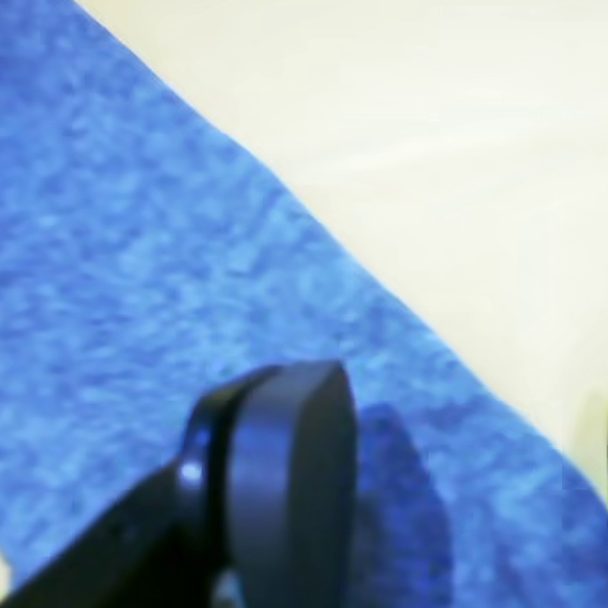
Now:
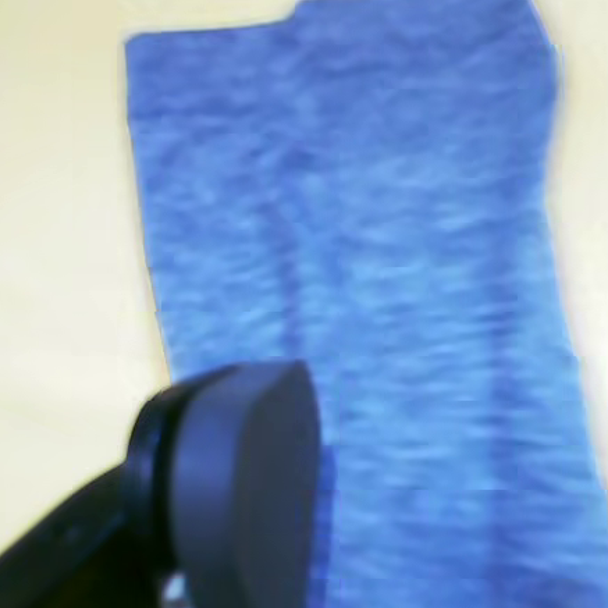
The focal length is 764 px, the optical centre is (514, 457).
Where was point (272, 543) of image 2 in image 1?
on the gripper
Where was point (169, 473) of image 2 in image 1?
on the gripper
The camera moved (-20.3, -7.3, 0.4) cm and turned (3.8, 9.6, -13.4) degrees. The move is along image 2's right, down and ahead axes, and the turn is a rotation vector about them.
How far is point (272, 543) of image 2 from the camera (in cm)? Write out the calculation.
Match in image 1: it moves with the camera, so can't triangulate
Estimated depth ~ 9.4 cm
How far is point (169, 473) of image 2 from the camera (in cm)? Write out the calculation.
Match in image 1: it moves with the camera, so can't triangulate
Estimated depth ~ 8.0 cm
